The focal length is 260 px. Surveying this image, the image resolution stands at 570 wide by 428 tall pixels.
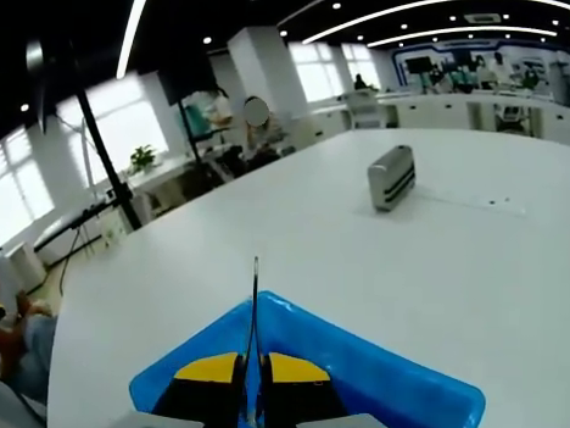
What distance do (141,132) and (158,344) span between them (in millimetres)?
4361

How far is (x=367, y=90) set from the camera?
2.511m

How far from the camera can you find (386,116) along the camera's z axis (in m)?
2.569

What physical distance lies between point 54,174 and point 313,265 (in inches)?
176.76

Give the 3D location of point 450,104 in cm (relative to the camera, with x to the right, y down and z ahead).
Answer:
(156.7, -102.7, 187.9)

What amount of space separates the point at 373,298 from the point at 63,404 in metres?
0.336

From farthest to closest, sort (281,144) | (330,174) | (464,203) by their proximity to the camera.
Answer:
1. (281,144)
2. (330,174)
3. (464,203)

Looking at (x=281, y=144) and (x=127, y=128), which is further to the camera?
(x=127, y=128)

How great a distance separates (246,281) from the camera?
0.944 feet

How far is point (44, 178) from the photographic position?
8.879ft

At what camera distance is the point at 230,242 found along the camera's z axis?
0.391 meters

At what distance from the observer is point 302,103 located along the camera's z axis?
13.841 feet

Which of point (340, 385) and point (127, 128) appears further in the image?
point (127, 128)

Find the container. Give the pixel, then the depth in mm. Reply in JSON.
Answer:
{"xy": [368, 385], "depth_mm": 121}

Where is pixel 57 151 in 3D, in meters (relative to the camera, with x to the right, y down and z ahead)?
(-3.530, -1.083, 2.802)

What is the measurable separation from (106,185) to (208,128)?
9.322 feet

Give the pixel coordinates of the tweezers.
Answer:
(253, 309)

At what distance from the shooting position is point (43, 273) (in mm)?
2537

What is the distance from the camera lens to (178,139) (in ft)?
13.344
